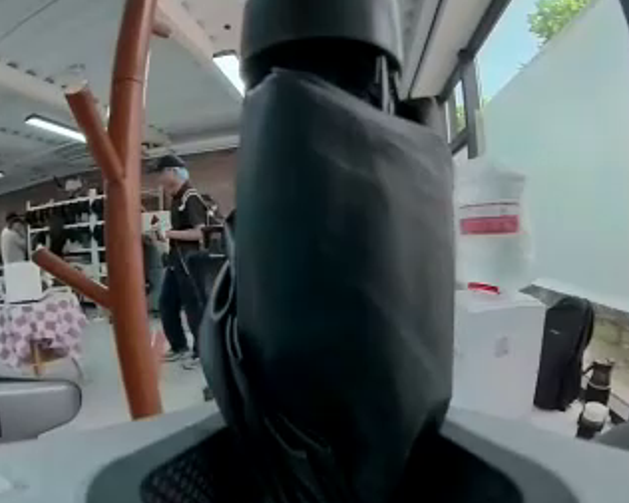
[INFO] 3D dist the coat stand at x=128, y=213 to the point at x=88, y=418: 2.1 m
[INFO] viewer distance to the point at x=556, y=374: 0.9 m
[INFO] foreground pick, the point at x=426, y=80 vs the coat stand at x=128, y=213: the coat stand at x=128, y=213
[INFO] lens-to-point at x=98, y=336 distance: 3.1 m
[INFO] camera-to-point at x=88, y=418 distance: 1.5 m
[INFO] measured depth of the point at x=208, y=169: 4.6 m
